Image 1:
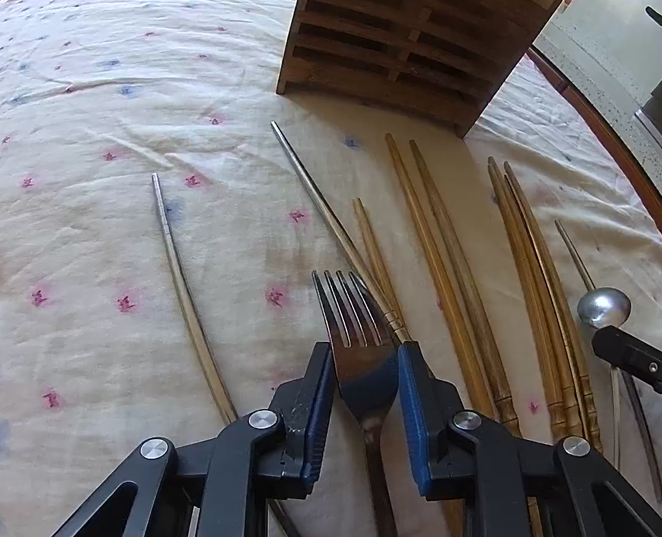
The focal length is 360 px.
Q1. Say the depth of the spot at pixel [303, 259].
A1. 15.1 cm.

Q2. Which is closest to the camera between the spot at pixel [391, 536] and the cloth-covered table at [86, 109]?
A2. The spot at pixel [391, 536].

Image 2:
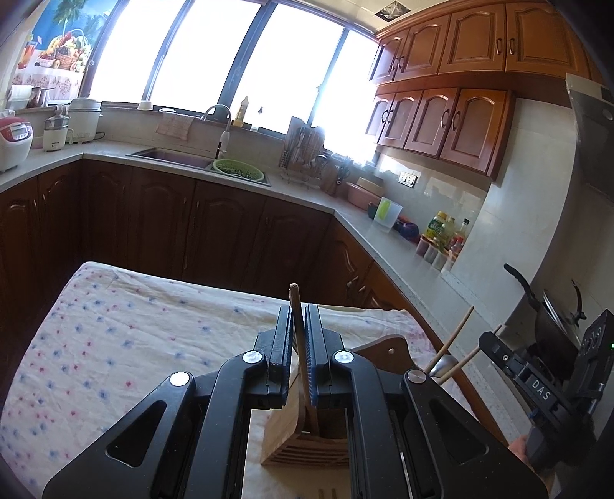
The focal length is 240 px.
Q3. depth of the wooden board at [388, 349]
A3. 18.2 cm.

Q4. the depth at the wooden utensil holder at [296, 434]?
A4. 13.5 cm.

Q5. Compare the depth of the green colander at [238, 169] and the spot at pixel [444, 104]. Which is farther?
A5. The green colander at [238, 169].

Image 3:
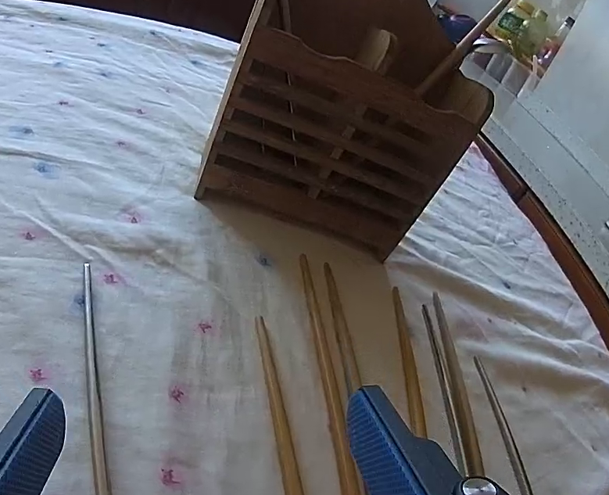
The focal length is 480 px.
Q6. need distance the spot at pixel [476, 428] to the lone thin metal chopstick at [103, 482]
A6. 21.1 cm.

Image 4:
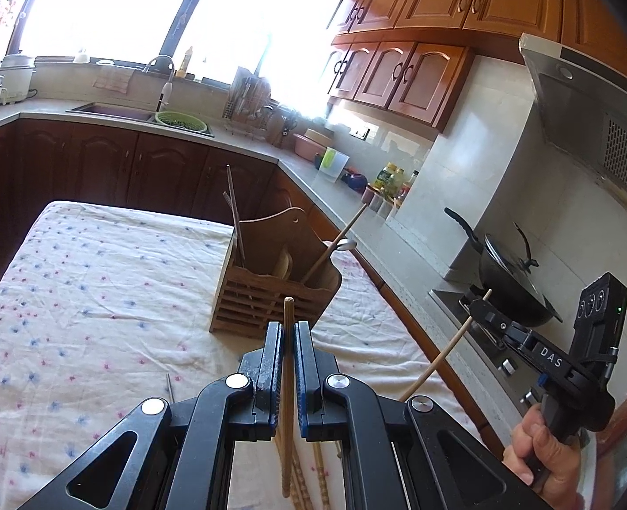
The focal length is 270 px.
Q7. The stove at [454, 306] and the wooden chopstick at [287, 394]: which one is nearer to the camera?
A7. The wooden chopstick.

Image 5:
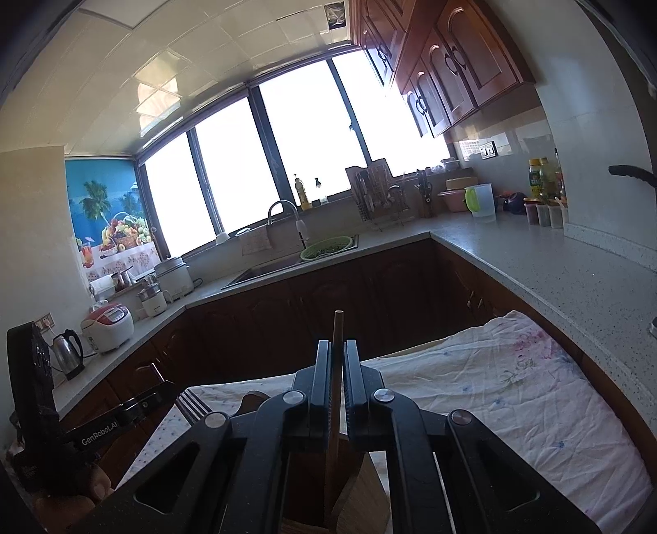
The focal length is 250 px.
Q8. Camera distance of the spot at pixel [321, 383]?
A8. 8.8 cm.

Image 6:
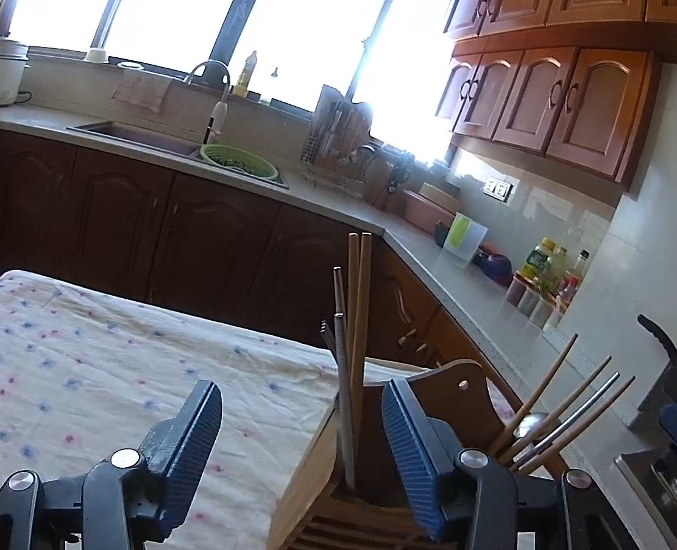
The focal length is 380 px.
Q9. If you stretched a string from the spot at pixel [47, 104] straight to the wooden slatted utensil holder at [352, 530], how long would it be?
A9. 195.7 cm.

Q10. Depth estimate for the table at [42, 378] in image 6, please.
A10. 25.6 cm.

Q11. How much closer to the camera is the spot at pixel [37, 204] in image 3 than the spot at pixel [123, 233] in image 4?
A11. 19.4 cm.

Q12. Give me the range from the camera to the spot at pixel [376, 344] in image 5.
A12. 130.1 cm.

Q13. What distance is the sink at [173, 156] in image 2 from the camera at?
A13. 128.7 cm.

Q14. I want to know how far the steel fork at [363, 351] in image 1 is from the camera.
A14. 13.0 cm.

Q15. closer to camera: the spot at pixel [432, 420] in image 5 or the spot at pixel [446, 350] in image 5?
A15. The spot at pixel [432, 420] in image 5.

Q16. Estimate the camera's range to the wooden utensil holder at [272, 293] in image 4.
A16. 33.7 cm.

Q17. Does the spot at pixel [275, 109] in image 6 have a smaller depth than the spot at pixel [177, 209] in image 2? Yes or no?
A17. No.

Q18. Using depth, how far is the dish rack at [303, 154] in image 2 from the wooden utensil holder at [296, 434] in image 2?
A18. 145.6 cm.

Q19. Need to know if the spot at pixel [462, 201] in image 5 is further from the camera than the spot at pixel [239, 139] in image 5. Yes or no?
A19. No.

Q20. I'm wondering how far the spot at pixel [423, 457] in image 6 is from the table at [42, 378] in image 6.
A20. 34.4 cm.

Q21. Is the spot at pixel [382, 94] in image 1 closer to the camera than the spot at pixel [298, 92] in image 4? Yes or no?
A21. Yes.

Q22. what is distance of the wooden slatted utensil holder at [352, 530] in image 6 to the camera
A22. 18.2 cm.

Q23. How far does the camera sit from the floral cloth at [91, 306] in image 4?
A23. 26.9 cm.

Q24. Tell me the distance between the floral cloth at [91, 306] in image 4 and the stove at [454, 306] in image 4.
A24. 80.0 cm.

